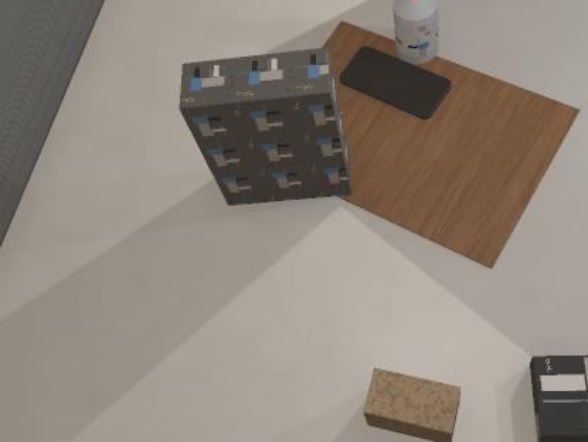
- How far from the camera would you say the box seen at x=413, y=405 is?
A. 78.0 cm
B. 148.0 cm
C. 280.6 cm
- A
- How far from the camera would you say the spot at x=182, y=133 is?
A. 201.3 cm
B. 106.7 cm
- B
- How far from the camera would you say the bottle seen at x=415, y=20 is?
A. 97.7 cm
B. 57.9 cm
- A
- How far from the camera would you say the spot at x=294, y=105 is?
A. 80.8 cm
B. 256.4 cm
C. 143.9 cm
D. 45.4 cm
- A
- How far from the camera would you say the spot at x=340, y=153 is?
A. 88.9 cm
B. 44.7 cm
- A
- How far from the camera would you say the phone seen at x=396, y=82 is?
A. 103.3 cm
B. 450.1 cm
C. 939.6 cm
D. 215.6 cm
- A
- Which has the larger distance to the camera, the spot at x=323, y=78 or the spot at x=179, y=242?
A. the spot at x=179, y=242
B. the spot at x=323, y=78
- A
